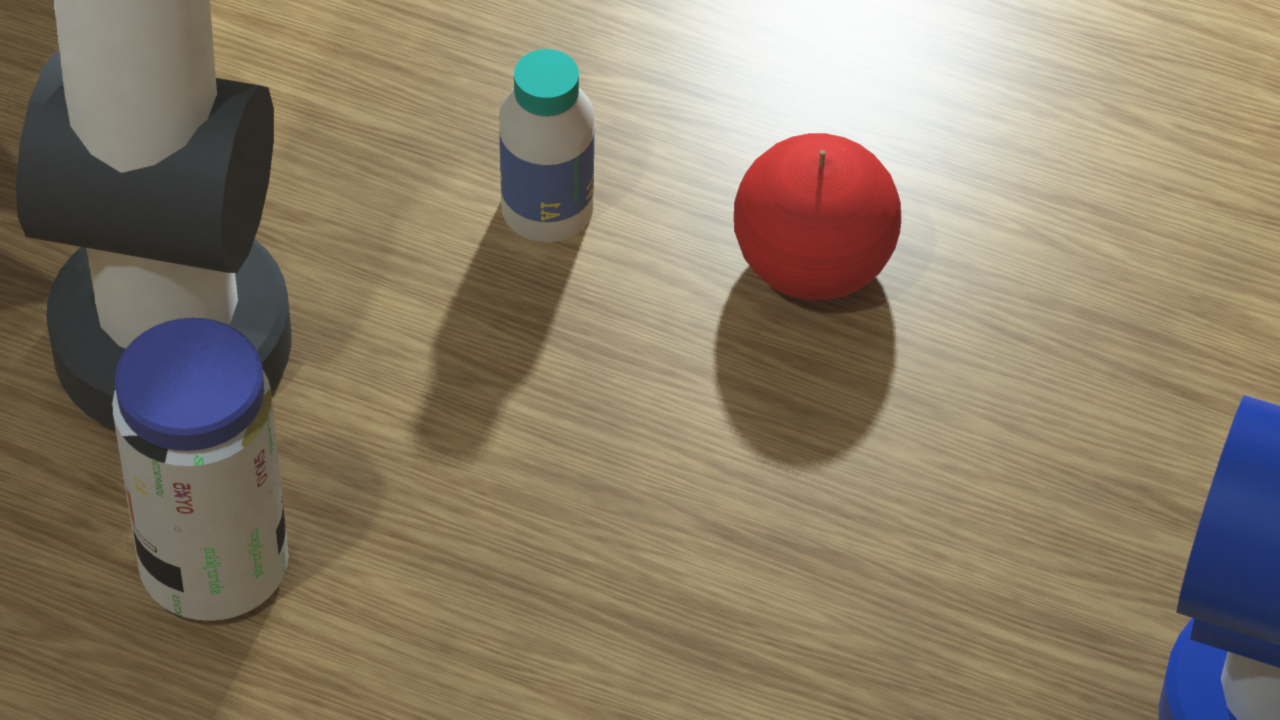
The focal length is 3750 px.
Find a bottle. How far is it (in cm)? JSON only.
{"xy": [546, 149], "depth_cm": 173.9}
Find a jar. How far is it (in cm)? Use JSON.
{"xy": [201, 468], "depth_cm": 156.2}
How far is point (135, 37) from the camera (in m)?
1.545
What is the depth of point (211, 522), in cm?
159.3
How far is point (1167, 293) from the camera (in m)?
1.779
